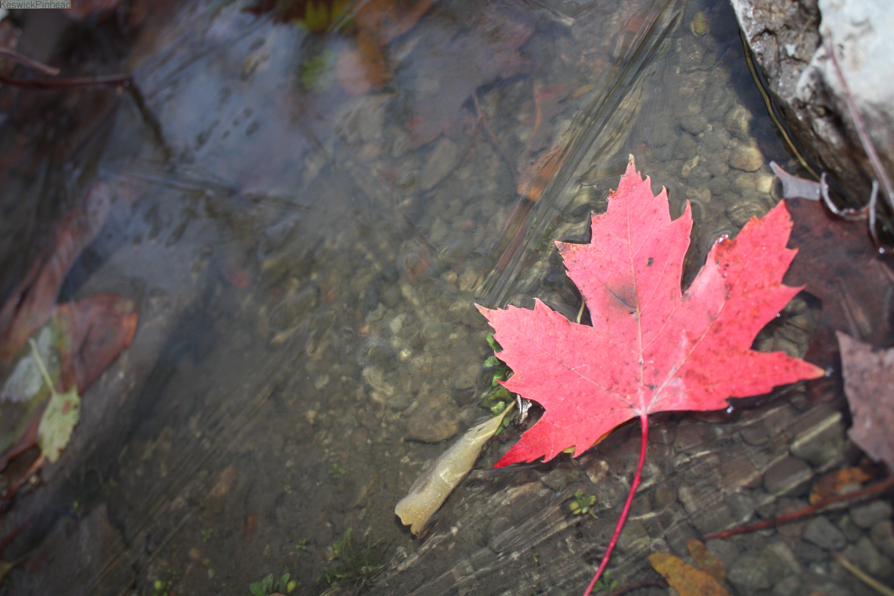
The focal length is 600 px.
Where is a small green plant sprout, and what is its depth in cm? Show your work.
Position in the image: (498, 389)
Endpoints: (493, 333), (501, 432)
Apparent span = √((501 − 493)² + (432 − 333)²) = 99 px
Real span ≈ 2.8 cm
Distance = focal length × real span ÷ apparent span = 600 × 2.8 ÷ 99 = 17.0 cm
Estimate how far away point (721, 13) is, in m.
0.183
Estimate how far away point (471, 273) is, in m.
0.192
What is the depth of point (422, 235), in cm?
20.4
